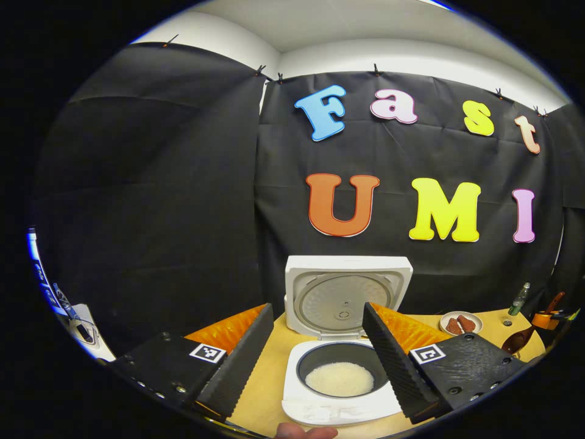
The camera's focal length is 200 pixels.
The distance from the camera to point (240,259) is 33.8 in.
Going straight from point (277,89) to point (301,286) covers 43.0 in.
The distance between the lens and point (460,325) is 15.5 in.
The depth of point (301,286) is 12.6 in.
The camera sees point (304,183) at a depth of 33.0 in.
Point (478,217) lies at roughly 20.9 in from the camera.
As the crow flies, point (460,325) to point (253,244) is 38.5 in.
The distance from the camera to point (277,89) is 33.5 in.
